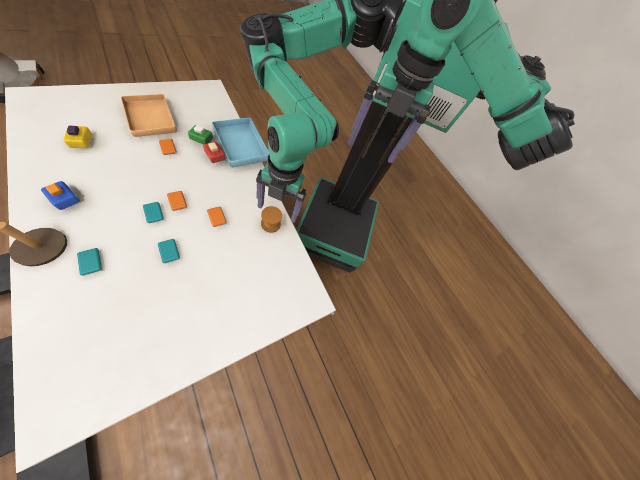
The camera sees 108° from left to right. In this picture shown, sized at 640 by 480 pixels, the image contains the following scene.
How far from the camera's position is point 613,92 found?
1.24 metres

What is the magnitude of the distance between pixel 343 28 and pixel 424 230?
1477mm

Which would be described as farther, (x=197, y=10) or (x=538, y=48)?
(x=197, y=10)

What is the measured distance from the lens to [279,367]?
112.6cm

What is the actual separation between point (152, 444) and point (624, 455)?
96.59 inches

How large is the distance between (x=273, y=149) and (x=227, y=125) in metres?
0.52

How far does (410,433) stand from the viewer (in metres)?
1.13

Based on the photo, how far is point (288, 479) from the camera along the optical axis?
0.95 m

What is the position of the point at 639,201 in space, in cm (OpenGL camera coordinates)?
(173.6, 20.9, -127.2)

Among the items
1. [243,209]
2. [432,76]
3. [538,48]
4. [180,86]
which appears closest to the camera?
[432,76]

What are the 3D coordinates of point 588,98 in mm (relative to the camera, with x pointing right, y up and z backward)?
(1508, 795, -1315)

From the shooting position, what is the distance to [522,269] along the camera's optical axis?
1805 mm

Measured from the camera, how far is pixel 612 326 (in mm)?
1519

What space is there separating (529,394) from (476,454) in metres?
0.52

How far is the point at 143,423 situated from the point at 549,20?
113.05 inches

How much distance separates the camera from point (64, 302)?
47.9 cm

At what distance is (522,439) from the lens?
4.063ft

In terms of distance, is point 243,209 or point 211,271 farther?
point 243,209

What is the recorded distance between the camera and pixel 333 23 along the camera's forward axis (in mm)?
514

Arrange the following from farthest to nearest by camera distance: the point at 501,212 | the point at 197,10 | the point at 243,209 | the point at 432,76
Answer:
the point at 197,10, the point at 501,212, the point at 243,209, the point at 432,76

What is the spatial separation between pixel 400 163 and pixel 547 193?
102.0 centimetres

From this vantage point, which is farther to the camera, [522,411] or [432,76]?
[522,411]

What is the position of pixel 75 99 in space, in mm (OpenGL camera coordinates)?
(-740, 425, -709)
